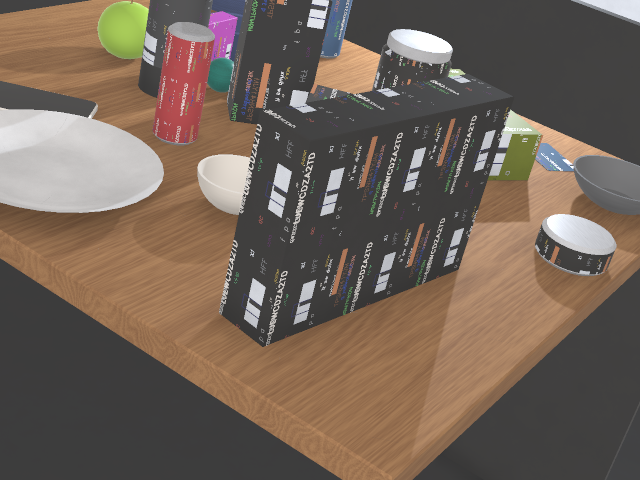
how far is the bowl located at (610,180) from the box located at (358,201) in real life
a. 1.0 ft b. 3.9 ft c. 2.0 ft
c.
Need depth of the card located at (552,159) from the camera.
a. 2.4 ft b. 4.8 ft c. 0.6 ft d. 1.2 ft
b.
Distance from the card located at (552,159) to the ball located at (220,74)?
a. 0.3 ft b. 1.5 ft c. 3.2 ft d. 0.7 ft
b.
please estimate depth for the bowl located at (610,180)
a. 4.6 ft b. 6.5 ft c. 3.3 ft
a.
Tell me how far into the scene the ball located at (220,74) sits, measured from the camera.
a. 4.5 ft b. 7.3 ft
a.
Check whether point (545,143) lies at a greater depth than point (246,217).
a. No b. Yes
b.
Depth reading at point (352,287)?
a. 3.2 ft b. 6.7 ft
a.
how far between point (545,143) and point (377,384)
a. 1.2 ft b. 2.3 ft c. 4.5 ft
b.
